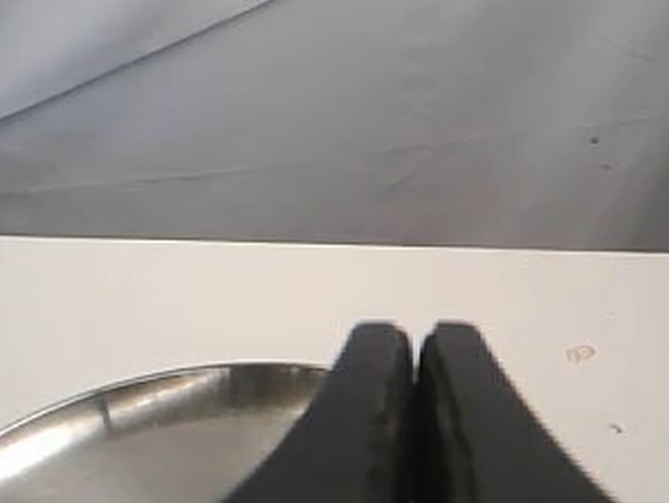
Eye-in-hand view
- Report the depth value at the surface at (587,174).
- 127 centimeters
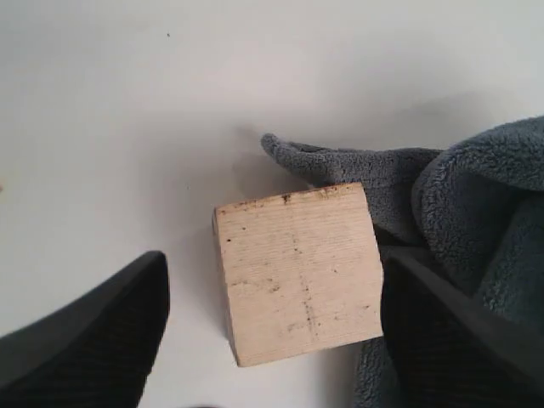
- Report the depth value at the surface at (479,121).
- 32 centimeters
